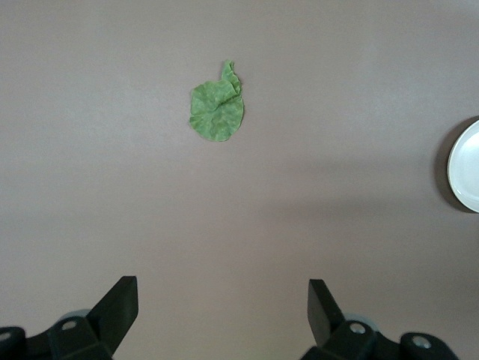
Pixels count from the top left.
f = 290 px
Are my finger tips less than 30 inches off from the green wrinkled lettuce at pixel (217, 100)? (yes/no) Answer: yes
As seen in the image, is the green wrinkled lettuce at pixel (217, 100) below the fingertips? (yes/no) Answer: no
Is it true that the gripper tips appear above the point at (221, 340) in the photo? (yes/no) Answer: yes
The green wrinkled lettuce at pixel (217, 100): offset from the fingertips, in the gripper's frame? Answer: left 1.4 inches, up 7.2 inches, forward 15.9 inches
